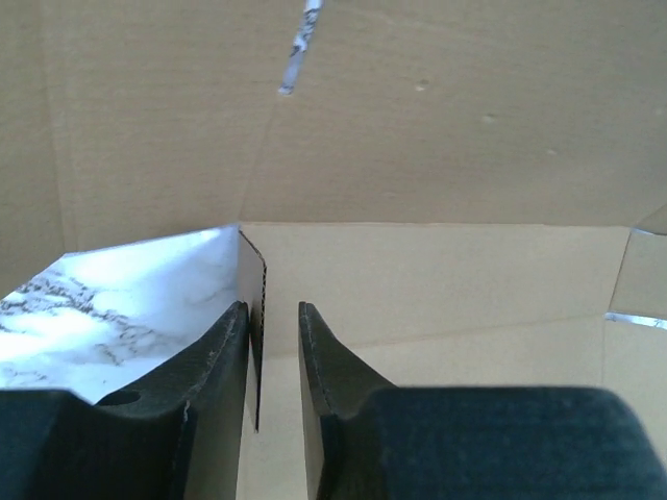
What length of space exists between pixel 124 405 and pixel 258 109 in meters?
0.10

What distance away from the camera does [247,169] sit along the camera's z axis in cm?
15.7

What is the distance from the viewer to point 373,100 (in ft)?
0.49

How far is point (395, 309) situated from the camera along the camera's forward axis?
226 mm

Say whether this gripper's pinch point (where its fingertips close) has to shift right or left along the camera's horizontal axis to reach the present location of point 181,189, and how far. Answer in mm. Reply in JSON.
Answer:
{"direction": "left", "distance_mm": 33}

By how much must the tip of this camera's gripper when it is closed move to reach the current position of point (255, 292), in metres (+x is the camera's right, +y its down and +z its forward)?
(-0.011, -0.004, 0.028)

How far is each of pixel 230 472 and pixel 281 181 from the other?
0.10m

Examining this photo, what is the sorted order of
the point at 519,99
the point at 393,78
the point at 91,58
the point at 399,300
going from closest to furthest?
the point at 91,58, the point at 393,78, the point at 519,99, the point at 399,300

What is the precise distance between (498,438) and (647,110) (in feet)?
0.71

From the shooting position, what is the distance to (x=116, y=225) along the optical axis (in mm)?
155

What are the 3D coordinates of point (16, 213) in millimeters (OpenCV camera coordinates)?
(-82, -10, 109)

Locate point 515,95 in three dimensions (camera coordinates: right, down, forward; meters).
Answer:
(0.066, -0.056, 0.170)

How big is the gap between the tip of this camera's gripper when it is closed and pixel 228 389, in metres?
0.05

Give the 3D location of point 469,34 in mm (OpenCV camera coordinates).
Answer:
(41, -66, 142)

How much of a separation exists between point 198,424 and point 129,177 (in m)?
0.10

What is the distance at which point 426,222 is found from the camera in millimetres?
226

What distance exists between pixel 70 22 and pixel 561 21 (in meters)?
0.14

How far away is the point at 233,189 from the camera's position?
0.539ft

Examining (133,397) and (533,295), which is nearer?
(133,397)

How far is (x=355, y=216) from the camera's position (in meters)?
0.20

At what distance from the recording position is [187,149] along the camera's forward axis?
5.42 inches

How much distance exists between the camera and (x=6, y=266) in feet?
0.38

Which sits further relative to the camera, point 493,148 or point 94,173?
point 493,148

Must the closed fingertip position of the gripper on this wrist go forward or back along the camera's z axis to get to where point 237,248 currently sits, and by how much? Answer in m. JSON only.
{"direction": "forward", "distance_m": 0.041}

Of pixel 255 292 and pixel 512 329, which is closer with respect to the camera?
pixel 255 292

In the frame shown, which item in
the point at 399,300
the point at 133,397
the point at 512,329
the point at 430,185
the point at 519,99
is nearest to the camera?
the point at 133,397

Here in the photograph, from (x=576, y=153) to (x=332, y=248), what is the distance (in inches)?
4.62
